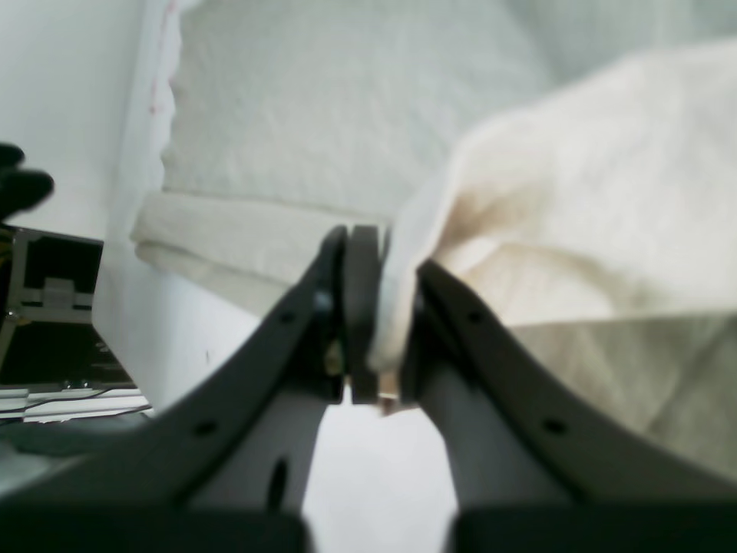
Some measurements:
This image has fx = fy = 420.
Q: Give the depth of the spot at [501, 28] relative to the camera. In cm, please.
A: It's roughly 20.1 cm from the lens.
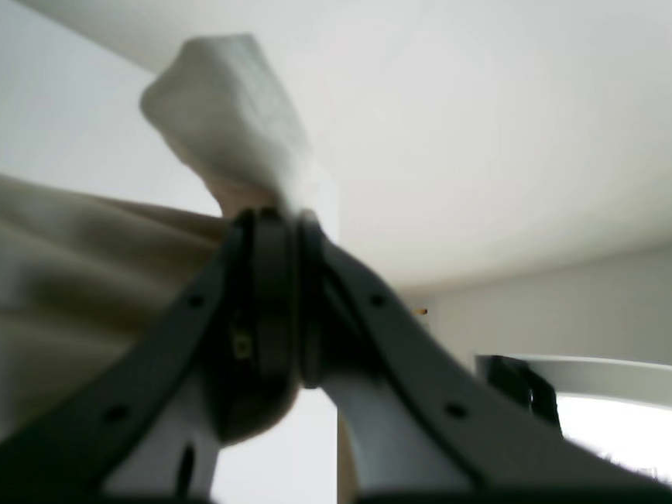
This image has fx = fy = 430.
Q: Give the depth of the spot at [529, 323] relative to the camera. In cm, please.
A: It's roughly 145.2 cm from the lens.
